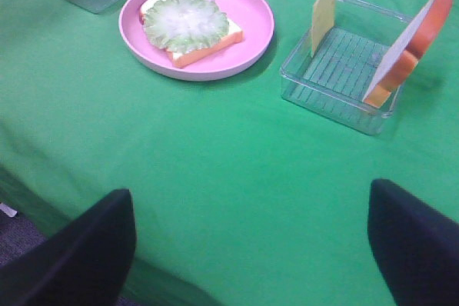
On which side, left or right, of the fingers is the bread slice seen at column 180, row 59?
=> The answer is left.
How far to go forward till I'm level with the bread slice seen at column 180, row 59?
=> 372 millimetres ahead.
